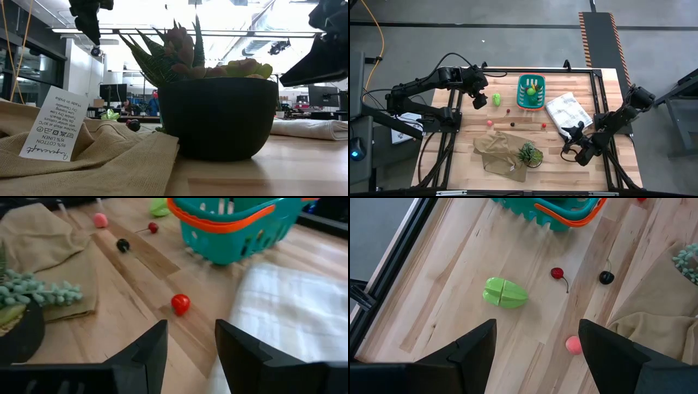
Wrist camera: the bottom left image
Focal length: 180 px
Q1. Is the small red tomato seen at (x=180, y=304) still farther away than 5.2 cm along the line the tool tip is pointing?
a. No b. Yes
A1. b.

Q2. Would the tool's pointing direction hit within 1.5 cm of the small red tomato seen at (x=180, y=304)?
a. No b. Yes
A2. a.

